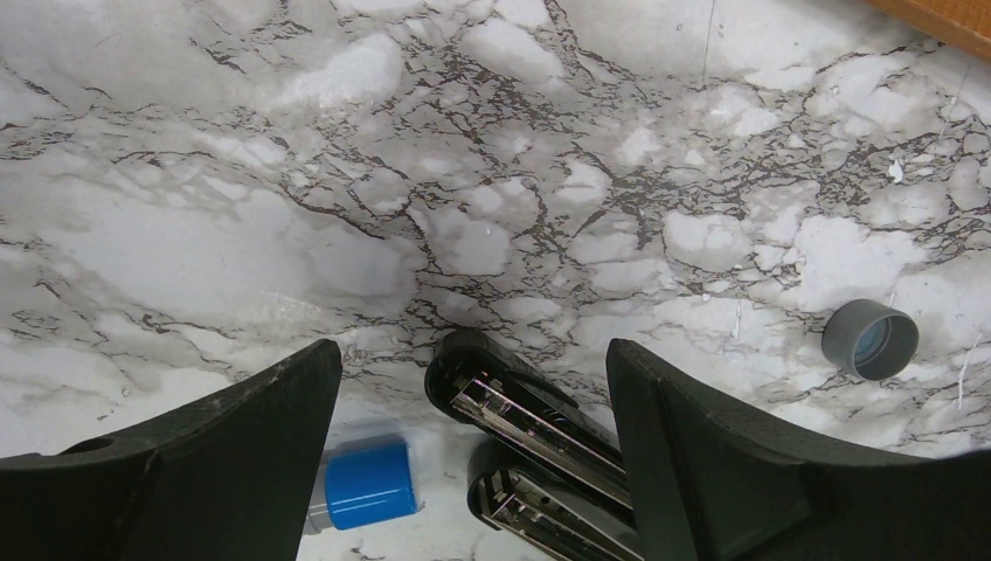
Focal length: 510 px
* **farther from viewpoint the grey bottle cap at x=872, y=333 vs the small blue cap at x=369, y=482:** the grey bottle cap
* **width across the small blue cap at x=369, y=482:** 3.1 centimeters
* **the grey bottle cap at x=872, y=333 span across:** 3.7 centimeters
